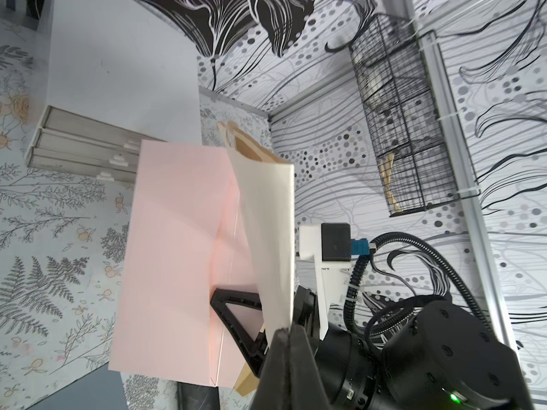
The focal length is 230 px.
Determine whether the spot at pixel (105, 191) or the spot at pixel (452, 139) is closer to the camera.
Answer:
the spot at pixel (105, 191)
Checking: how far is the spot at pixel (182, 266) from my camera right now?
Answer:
23.5 centimetres
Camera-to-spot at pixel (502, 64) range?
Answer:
44.2 centimetres
